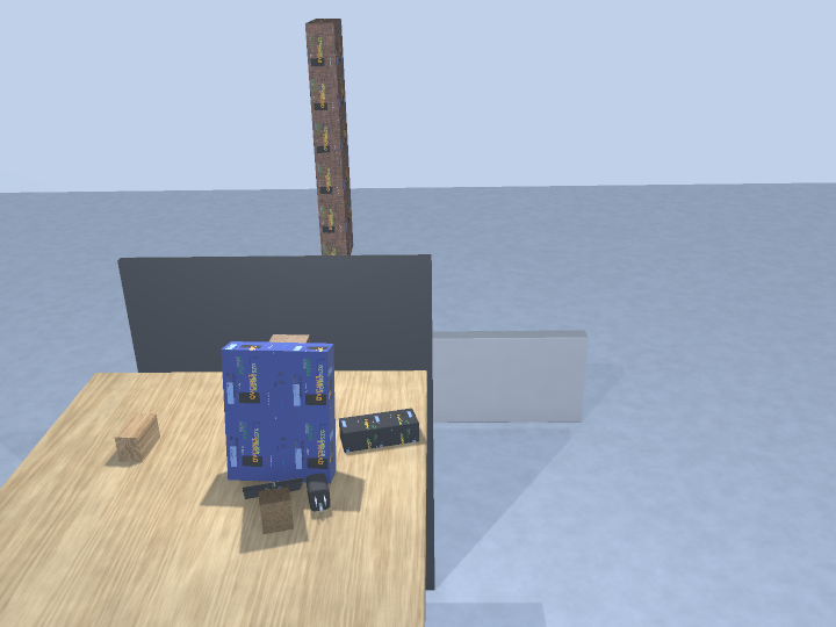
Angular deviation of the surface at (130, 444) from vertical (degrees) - 1°
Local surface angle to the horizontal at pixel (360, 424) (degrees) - 1°
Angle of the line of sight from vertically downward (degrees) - 66°
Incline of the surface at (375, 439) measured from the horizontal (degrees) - 90°
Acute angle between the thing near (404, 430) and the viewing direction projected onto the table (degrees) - 77°
